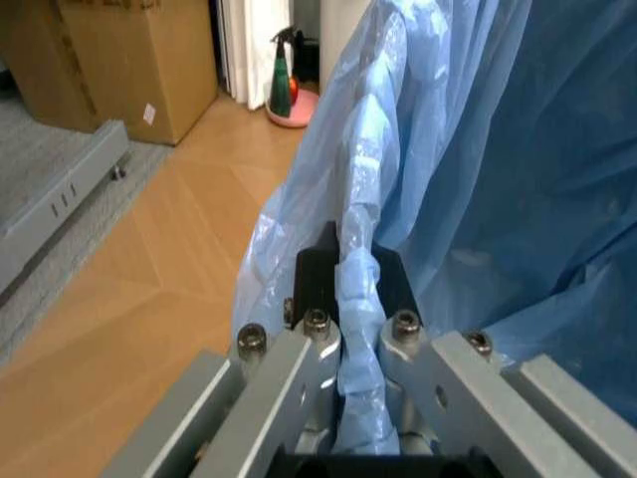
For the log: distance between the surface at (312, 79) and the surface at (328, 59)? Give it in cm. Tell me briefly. The distance of the surface at (312, 79) from the surface at (328, 59) is about 24.2 centimetres.
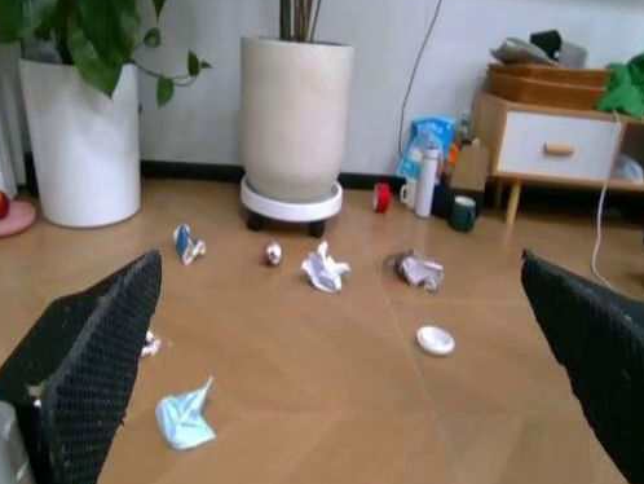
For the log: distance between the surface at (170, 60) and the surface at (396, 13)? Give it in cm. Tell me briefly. The distance of the surface at (170, 60) from the surface at (396, 13) is about 97.3 centimetres.
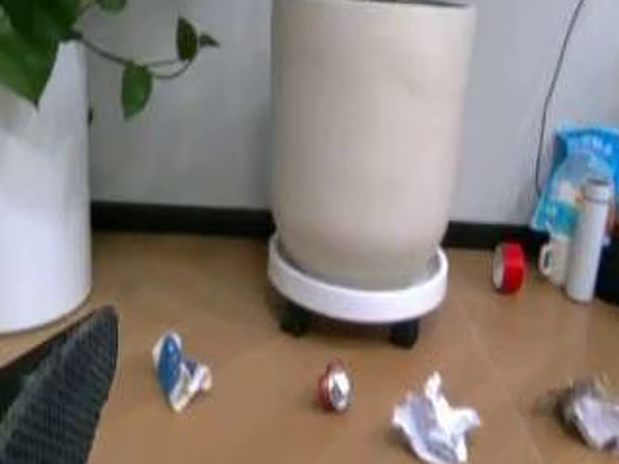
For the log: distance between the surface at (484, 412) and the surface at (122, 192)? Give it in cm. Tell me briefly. The distance of the surface at (484, 412) from the surface at (122, 192) is about 103.4 centimetres.
